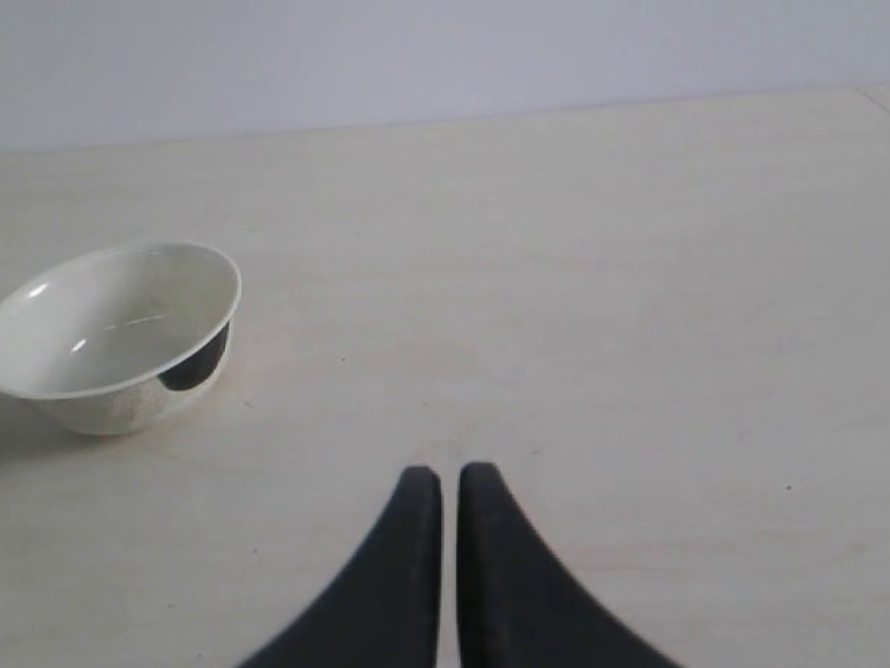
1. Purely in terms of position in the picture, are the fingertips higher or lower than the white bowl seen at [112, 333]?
lower
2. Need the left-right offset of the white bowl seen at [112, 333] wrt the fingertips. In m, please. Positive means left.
0.188
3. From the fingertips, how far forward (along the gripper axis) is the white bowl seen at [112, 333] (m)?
0.286
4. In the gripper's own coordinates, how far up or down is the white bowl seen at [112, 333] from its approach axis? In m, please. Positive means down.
0.077
